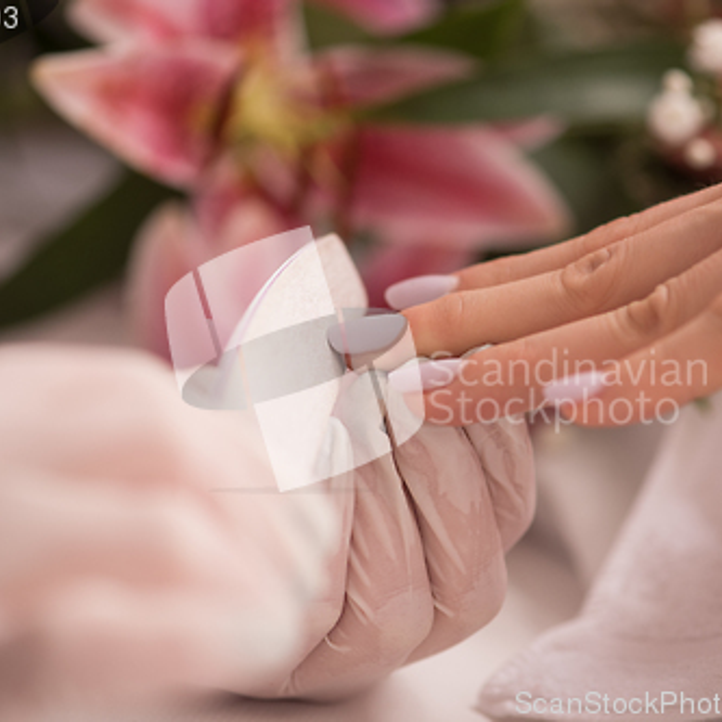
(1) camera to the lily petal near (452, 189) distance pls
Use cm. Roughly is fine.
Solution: 41cm.
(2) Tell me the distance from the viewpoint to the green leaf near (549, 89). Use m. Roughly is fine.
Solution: 0.38m.
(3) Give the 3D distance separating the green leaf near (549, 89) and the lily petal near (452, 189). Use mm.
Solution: 52mm.
